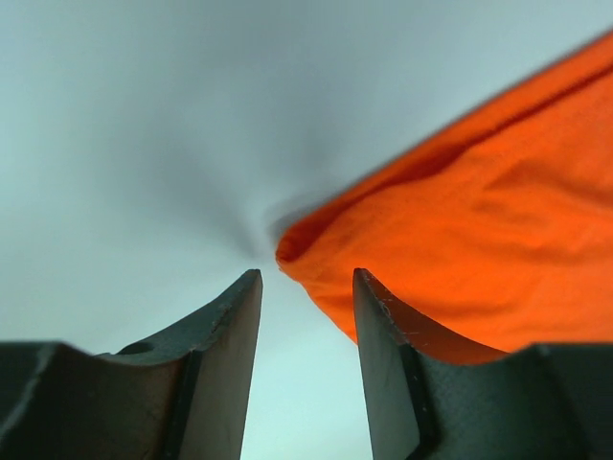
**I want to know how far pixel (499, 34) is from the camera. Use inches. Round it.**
Somewhere near 5 inches.

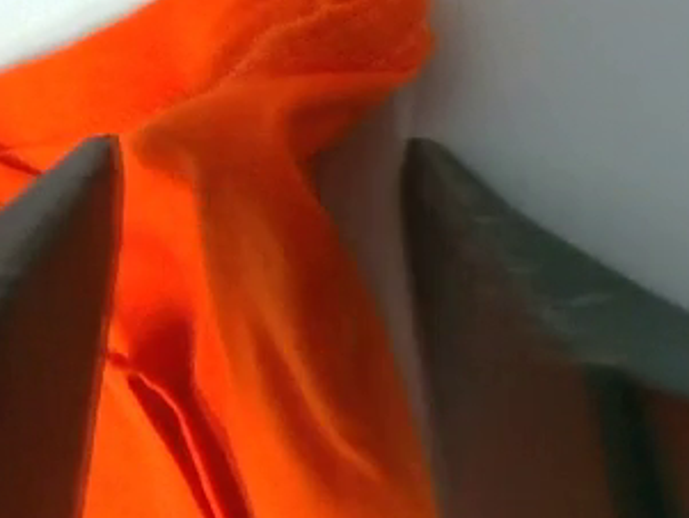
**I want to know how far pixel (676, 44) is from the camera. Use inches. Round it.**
Somewhere near 6 inches.

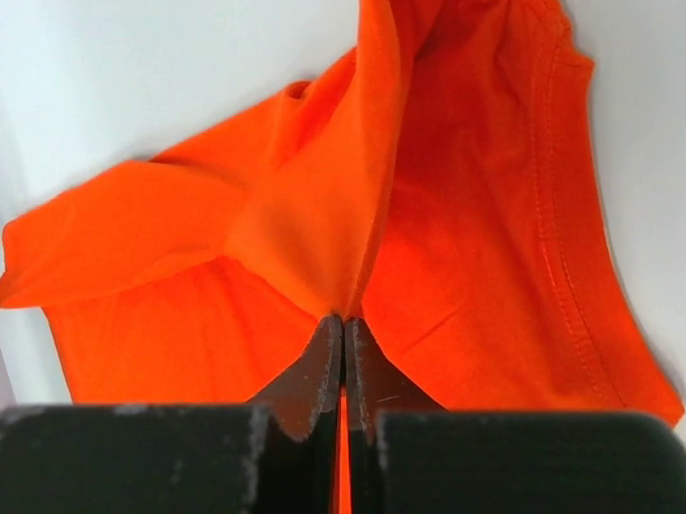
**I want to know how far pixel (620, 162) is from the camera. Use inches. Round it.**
Somewhere near 9 inches.

